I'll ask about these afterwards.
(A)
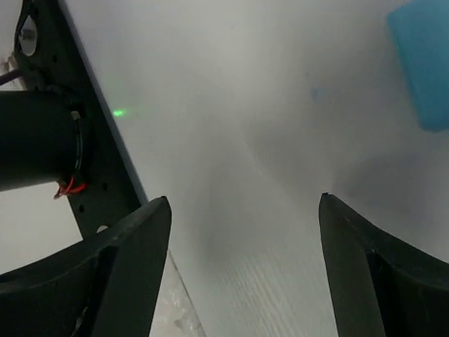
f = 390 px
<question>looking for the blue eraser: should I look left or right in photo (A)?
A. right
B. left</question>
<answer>A</answer>
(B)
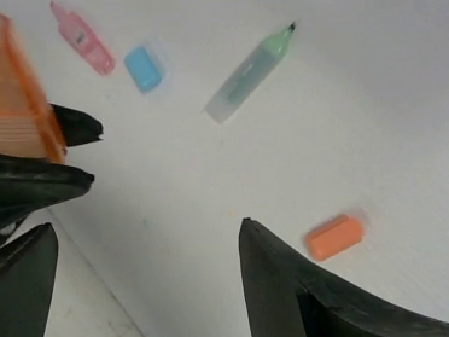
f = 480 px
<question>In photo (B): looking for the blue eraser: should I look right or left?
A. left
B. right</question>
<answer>A</answer>
